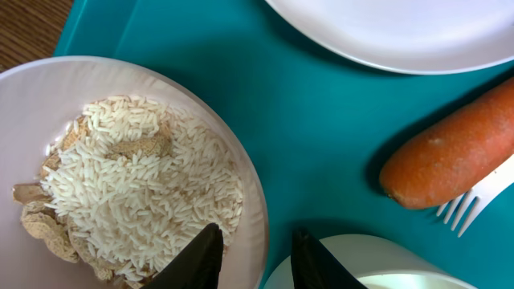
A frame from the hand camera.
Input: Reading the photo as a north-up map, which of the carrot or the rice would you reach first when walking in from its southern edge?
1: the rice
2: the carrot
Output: 1
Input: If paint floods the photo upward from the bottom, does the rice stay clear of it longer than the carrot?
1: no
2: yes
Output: 1
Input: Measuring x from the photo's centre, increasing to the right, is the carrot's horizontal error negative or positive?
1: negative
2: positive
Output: 2
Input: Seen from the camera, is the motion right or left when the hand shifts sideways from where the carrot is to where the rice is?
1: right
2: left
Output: 2
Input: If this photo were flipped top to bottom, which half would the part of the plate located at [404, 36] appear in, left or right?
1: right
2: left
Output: 1
